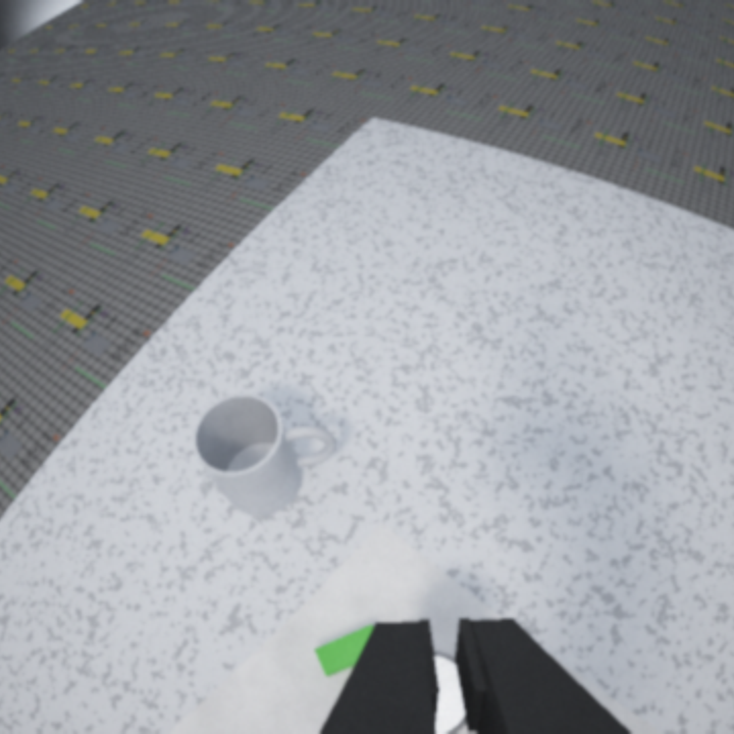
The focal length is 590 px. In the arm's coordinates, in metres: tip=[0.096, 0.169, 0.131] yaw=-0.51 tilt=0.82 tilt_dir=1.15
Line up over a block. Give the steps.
Block: at (341, 651)
Spot straight below the gripper: (431, 699)
Gap right in the image: about -0.066 m
Gap up in the image: about 0.044 m
Image right, in the arm's axes = (cos(yaw), sin(yaw)) = (cos(-0.51), sin(-0.51)) = (0.873, -0.488)
Image up, in the arm's axes = (-sin(yaw), cos(yaw)) = (0.488, 0.873)
Move = gap right * image right + gap up * image up = -0.066 * (0.873, -0.488) + 0.044 * (0.488, 0.873) = (-0.036, 0.071) m
New position = tip + move = (0.096, 0.169) + (-0.036, 0.071) = (0.060, 0.240) m
Length of the move = sqrt((-0.036)^2 + 0.071^2) = 0.080 m
Already lined up (within 0.02 m)? 0.080 >= 0.02, so no
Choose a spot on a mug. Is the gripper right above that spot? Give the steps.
Mug: at (245, 443)
Spot straight below the gripper: (431, 699)
Gap right in the image: about -0.159 m
Gap up in the image: about 0.226 m
Image right, in the arm's axes = (cos(yaw), sin(yaw)) = (cos(-0.51), sin(-0.51)) = (0.873, -0.488)
Image up, in the arm's axes = (-sin(yaw), cos(yaw)) = (0.488, 0.873)
Move = gap right * image right + gap up * image up = -0.159 * (0.873, -0.488) + 0.226 * (0.488, 0.873) = (-0.029, 0.275) m
New position = tip + move = (0.096, 0.169) + (-0.029, 0.275) = (0.067, 0.444) m
Length of the move = sqrt((-0.029)^2 + 0.275^2) = 0.277 m
Lined up (within 0.02 m)? 0.277 >= 0.02, so no
